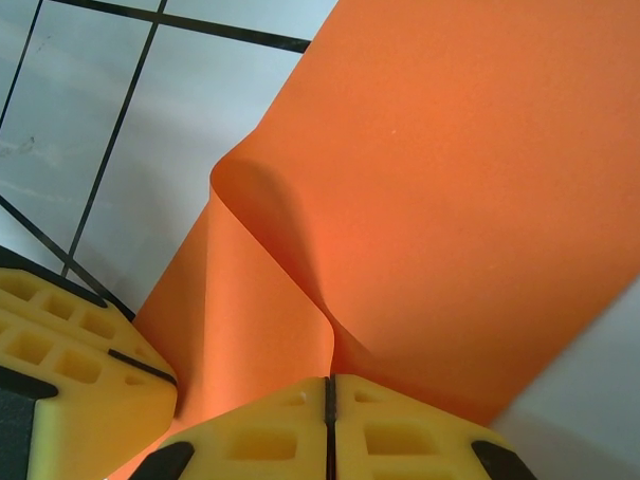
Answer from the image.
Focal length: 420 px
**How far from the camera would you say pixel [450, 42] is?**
Around 10 cm.

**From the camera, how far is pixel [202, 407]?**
Around 12 cm.

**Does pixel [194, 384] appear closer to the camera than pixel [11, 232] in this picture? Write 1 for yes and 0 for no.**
1

